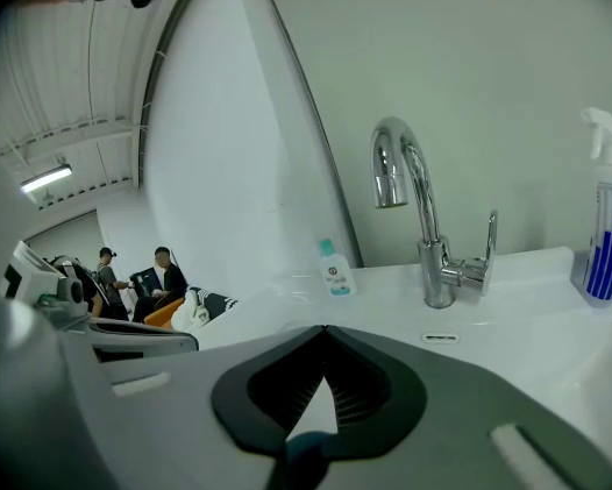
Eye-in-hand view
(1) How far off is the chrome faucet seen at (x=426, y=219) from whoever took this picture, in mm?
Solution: 198 mm
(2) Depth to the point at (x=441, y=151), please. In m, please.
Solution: 0.312 m
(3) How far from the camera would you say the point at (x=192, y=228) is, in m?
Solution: 1.107 m
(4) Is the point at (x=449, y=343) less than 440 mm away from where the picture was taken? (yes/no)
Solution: Yes
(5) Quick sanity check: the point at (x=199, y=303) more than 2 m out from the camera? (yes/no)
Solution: No
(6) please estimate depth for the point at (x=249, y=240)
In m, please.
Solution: 0.644 m
